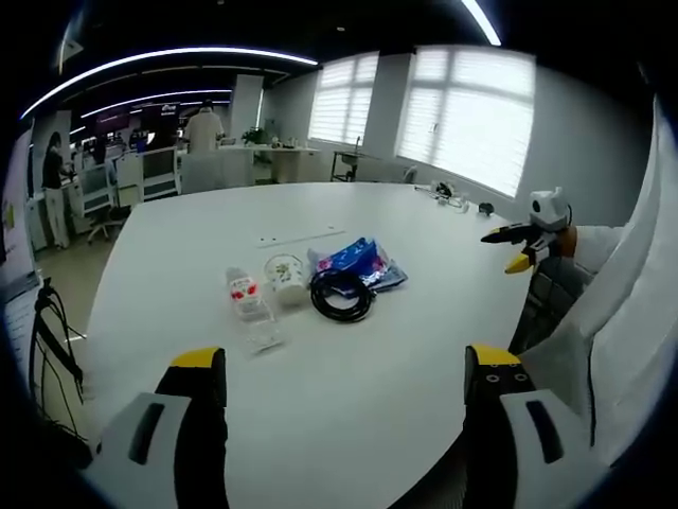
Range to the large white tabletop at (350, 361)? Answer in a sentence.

The picture puts the large white tabletop at (350, 361) at a depth of 12.1 in.

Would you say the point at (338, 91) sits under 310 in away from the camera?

yes

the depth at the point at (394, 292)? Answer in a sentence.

Looking through the camera, the point at (394, 292) is about 18.9 in away.

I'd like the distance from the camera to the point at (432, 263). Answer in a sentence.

The camera is separated from the point at (432, 263) by 24.6 in.

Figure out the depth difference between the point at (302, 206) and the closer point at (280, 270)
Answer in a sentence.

Compared with the point at (280, 270), the point at (302, 206) is farther from the lens by 18.8 in.

